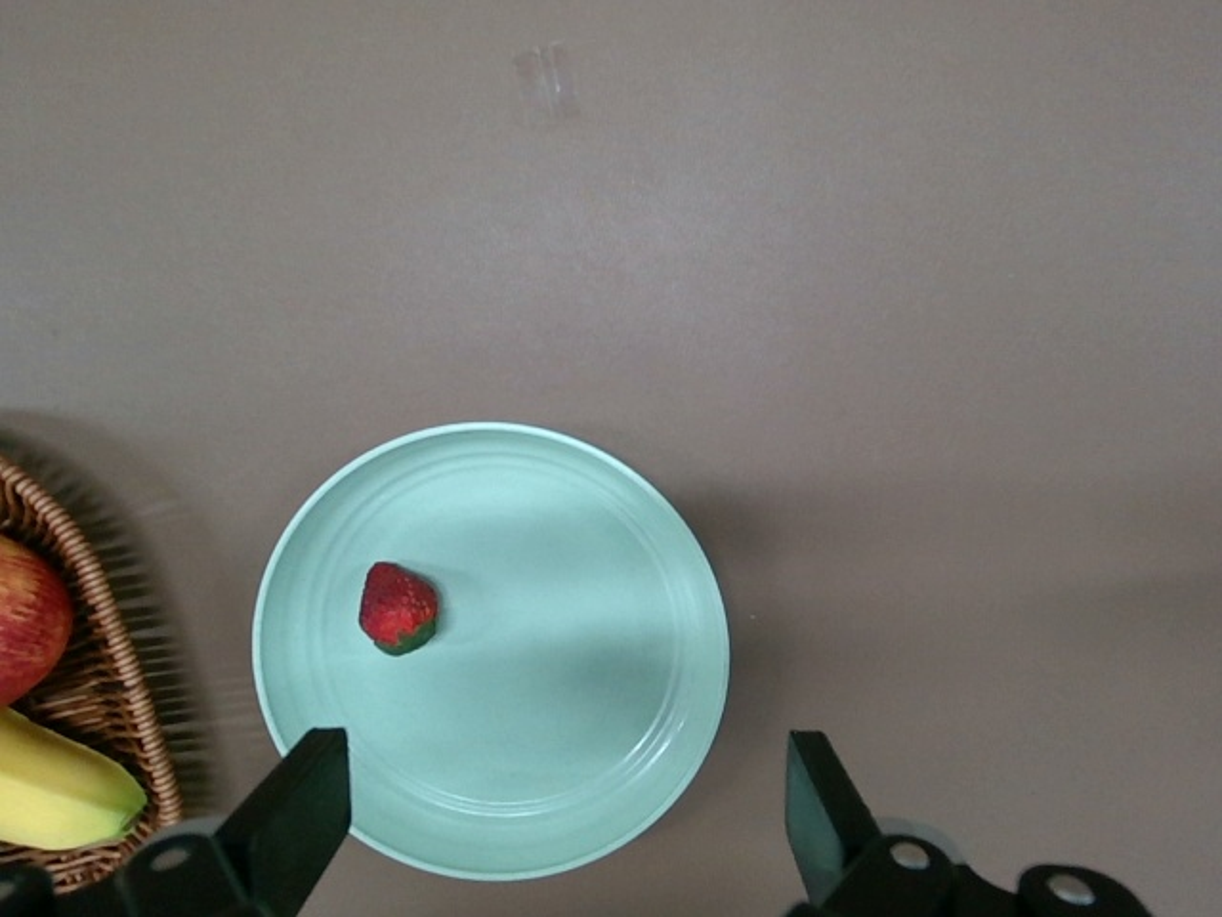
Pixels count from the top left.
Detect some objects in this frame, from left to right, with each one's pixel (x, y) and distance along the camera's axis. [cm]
1. red apple: [35, 602]; 28.5 cm
2. yellow banana: [56, 791]; 29.2 cm
3. brown wicker basket: [98, 696]; 32.6 cm
4. red strawberry: [400, 608]; 30.0 cm
5. light green plate: [571, 686]; 32.8 cm

